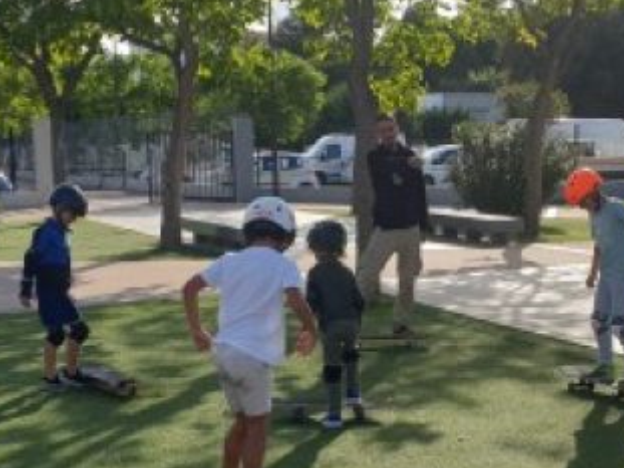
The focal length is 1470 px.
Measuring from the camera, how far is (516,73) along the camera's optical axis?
2533 inches

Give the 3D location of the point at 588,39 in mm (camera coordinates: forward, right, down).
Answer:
(67107, 12602, -8823)

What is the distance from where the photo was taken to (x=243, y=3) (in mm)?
21896

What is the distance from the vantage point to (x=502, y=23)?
2392 cm

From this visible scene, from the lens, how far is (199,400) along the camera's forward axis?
1036cm

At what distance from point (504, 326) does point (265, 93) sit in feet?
127

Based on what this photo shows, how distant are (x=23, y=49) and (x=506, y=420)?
59.4 ft

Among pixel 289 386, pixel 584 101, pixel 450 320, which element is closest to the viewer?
pixel 289 386

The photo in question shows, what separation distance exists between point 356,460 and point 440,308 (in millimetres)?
7439

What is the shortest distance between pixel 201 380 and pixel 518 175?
681 inches

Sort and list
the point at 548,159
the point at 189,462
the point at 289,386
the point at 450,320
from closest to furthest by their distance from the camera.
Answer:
the point at 189,462 → the point at 289,386 → the point at 450,320 → the point at 548,159

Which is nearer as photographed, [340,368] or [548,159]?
[340,368]

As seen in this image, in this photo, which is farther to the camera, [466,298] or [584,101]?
[584,101]

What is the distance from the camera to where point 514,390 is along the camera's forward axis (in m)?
10.7

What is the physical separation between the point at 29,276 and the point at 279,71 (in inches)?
1658

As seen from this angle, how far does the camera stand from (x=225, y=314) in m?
6.69

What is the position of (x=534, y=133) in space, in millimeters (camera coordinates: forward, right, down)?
(25444, 3855, -1730)

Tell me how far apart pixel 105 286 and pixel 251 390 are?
40.3 ft

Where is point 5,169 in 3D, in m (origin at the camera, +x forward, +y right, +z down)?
(56.50, -11.52, -2.36)

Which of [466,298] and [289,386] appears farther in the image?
[466,298]

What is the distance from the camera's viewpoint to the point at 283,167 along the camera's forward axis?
46.4 m

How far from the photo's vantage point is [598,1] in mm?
23274

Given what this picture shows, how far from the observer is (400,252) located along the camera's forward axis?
12.9 meters
